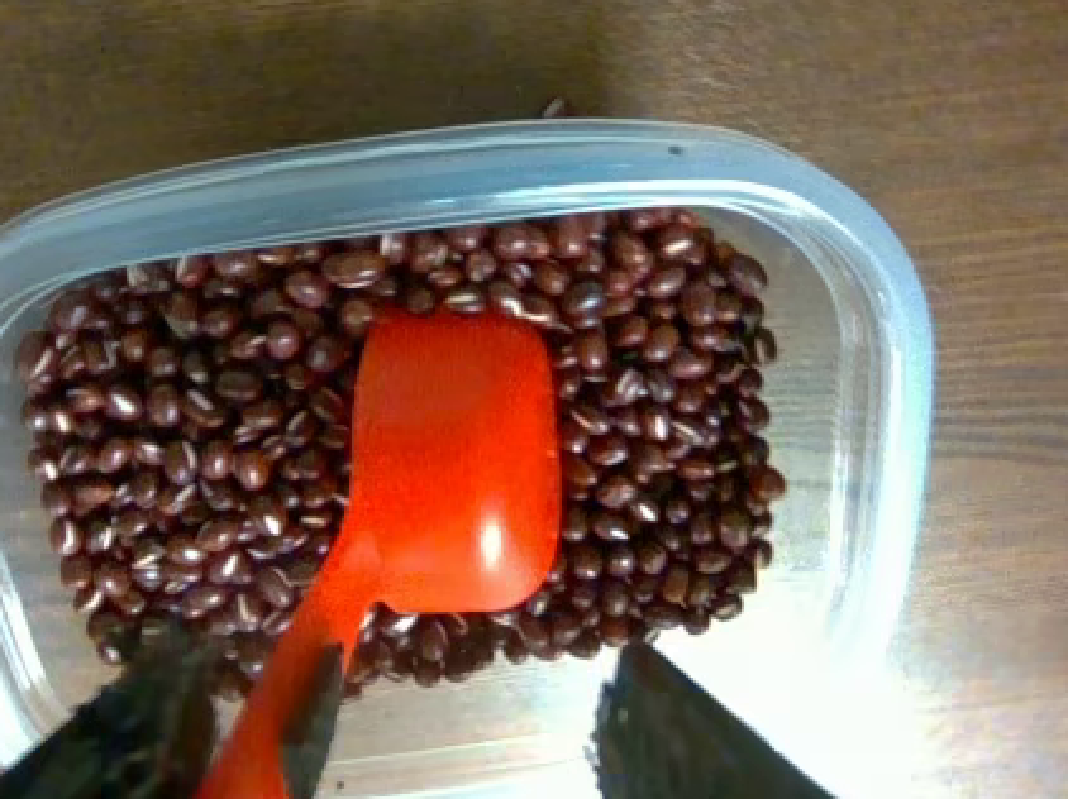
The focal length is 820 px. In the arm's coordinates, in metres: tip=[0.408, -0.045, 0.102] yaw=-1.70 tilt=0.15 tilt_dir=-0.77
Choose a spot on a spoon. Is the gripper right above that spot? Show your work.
Spoon: at (451, 529)
Going straight down, the gripper lands at: (396, 519)
Offset right in the image ≈ 0.009 m
Offset up in the image ≈ -0.002 m
Image right, in the arm's axes = (cos(yaw), sin(yaw)) = (cos(-1.70), sin(-1.70)) = (-0.129, -0.992)
Image up, in the arm's axes = (-sin(yaw), cos(yaw)) = (0.992, -0.129)
Move = offset right * image right + offset up * image up = 0.009 * (-0.129, -0.992) + (-0.002) * (0.992, -0.129) = (-0.003, -0.009) m
Target = tip + move = (0.408, -0.045) + (-0.003, -0.009) = (0.405, -0.054) m
Length of the move = sqrt((-0.003)^2 + (-0.009)^2) = 0.009 m
Lined up (within 0.02 m)? 0.009 < 0.02, so yes
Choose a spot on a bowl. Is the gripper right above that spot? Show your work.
Bowl: at (461, 754)
Going straight down, the gripper lands at: (396, 519)
Offset right in the image ≈ 0.023 m
Offset up in the image ≈ -0.117 m
Image right, in the arm's axes = (cos(yaw), sin(yaw)) = (cos(-1.70), sin(-1.70)) = (-0.129, -0.992)
Image up, in the arm's axes = (-sin(yaw), cos(yaw)) = (0.992, -0.129)
Move = offset right * image right + offset up * image up = 0.023 * (-0.129, -0.992) + (-0.117) * (0.992, -0.129) = (-0.119, -0.008) m
Target = tip + move = (0.408, -0.045) + (-0.119, -0.008) = (0.289, -0.053) m
Length of the move = sqrt((-0.119)^2 + (-0.008)^2) = 0.119 m
Lined up (within 0.02 m)? 0.119 >= 0.02, so no
